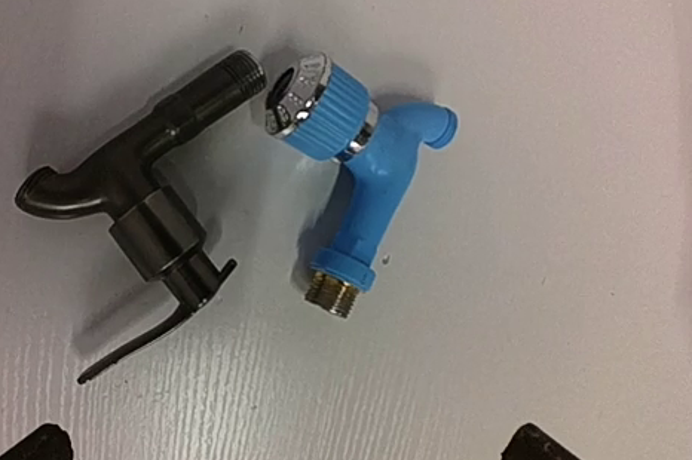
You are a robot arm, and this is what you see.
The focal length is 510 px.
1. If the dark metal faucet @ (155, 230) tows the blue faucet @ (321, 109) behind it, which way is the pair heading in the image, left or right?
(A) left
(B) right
(A) left
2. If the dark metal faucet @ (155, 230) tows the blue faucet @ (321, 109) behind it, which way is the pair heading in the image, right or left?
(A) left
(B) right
(A) left
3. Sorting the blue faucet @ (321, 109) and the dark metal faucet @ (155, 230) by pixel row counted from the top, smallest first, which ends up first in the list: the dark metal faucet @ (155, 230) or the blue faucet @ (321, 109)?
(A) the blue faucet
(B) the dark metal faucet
(A) the blue faucet
